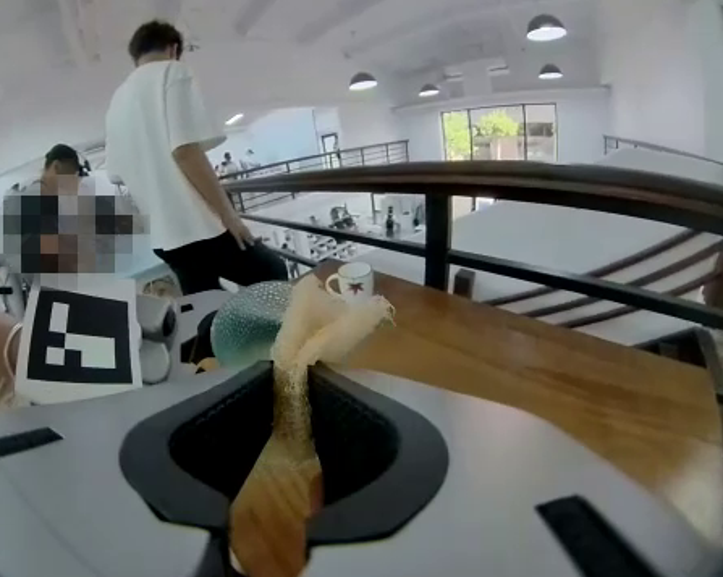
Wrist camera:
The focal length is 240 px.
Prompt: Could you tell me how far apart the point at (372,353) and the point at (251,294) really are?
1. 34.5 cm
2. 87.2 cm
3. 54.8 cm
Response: 1

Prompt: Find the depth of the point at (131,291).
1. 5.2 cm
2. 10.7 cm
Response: 2

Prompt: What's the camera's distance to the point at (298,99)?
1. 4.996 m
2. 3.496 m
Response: 2

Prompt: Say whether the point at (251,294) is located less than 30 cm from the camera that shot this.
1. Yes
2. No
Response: 1

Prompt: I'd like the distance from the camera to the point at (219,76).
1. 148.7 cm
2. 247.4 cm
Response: 2

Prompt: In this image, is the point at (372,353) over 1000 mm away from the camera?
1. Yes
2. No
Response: 2

